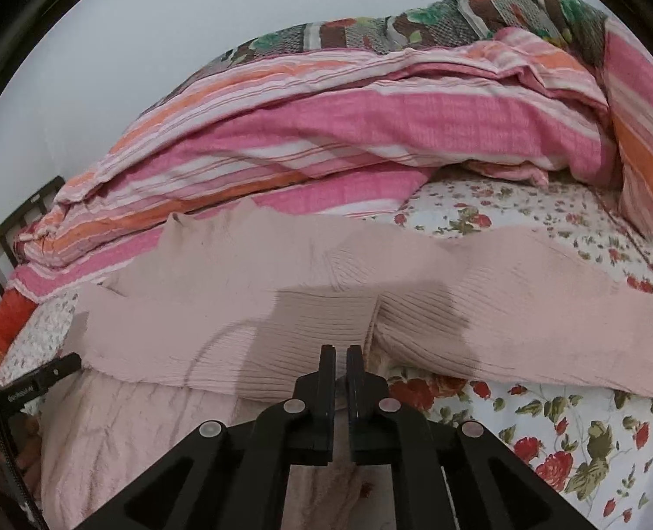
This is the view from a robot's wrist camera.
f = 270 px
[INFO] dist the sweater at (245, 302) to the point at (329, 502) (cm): 13.9
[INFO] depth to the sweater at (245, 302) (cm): 18.2
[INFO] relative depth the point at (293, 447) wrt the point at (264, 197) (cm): -26.3
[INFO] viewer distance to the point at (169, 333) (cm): 17.3
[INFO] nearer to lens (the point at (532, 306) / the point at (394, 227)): point at (532, 306)
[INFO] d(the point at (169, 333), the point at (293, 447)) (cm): 15.6
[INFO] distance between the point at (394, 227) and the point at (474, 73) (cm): 21.2
